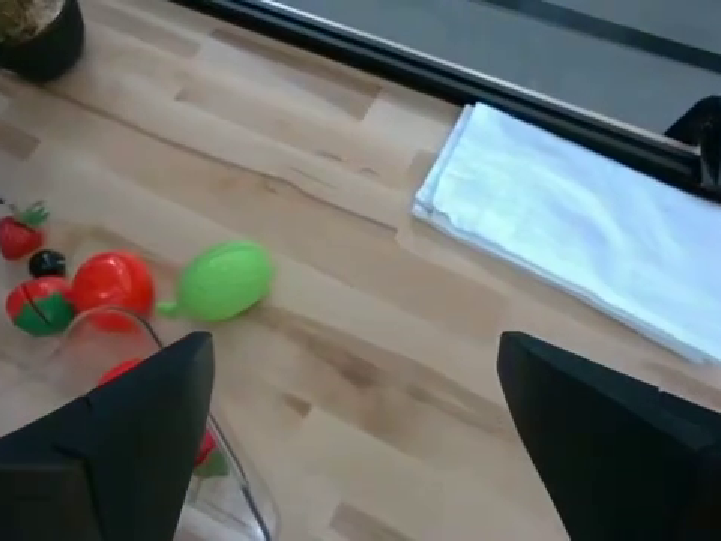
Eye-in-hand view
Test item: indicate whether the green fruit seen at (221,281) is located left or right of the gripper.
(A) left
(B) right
A
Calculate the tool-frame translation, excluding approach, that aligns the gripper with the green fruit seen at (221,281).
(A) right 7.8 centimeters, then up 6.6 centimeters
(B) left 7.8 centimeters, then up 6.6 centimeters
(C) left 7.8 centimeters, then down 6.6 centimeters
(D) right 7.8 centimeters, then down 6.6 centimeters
C
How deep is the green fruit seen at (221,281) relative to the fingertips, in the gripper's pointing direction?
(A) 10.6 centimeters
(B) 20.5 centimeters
B
